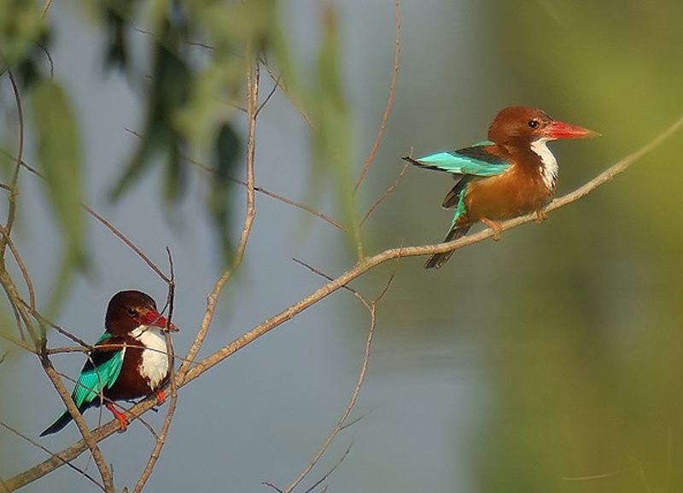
Determine the distance from the kingfisher at 502,173 to the point at 232,164. Answer: 0.9 ft
Compare the depth of the kingfisher at 502,173 and the point at 528,276; which is closer to the camera? Answer: the kingfisher at 502,173
Tell me how far it is between the point at 526,9 and the point at 528,276. Answer: 1.0 ft
is the point at 232,164 more distant from the lens than the point at 526,9
Write 1 for yes and 0 for no. Answer: 0
I want to know how far the point at 244,12 is from the camera. Answer: 4.9 ft
